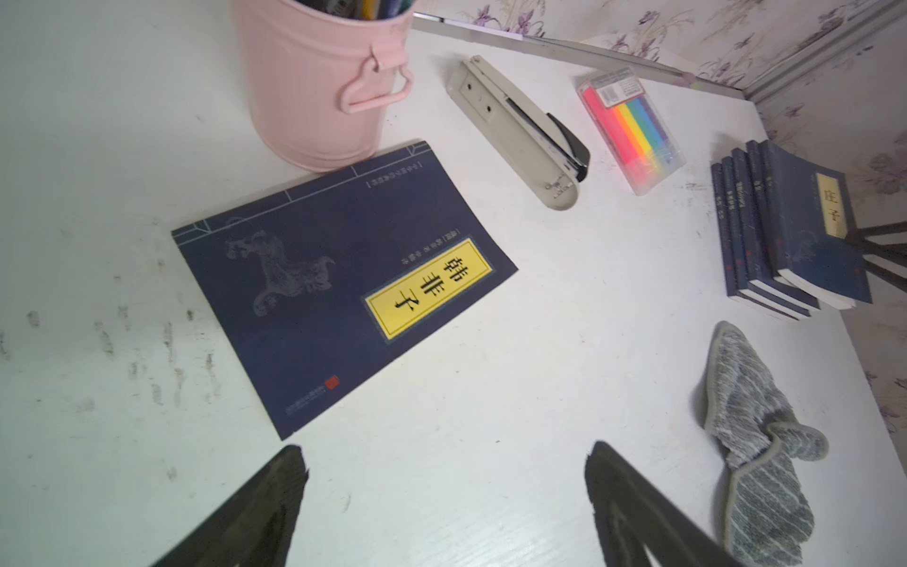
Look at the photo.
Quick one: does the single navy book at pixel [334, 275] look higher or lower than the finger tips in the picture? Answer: higher
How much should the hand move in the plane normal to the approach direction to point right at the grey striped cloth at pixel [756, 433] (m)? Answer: 0.296 m right, 0.172 m down
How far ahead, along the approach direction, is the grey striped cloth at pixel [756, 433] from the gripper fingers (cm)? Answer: ~14.7 cm
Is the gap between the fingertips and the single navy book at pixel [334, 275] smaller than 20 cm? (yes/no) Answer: yes
